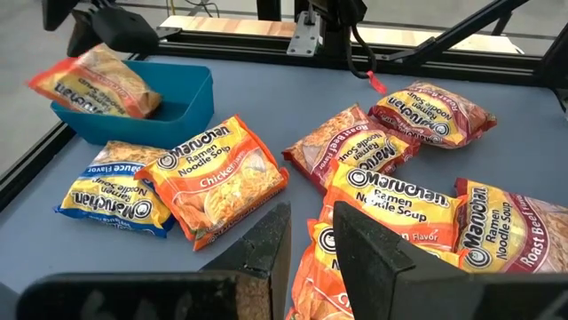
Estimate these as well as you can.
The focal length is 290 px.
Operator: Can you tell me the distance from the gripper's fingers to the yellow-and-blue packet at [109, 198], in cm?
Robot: It measures 28.6 cm.
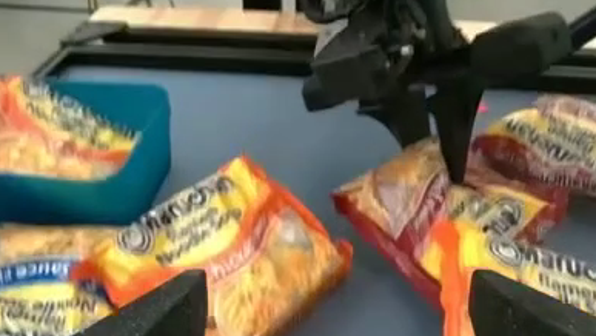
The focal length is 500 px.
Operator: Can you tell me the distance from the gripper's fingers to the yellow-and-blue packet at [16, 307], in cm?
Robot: It measures 24.4 cm.
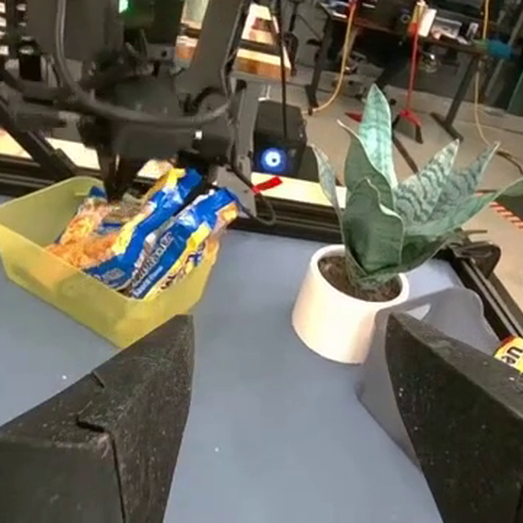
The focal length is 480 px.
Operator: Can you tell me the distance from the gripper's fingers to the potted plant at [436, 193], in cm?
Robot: It measures 33.7 cm.
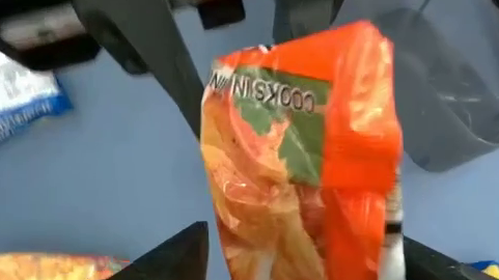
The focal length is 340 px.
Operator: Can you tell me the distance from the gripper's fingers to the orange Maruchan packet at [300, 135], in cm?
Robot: It measures 4.9 cm.
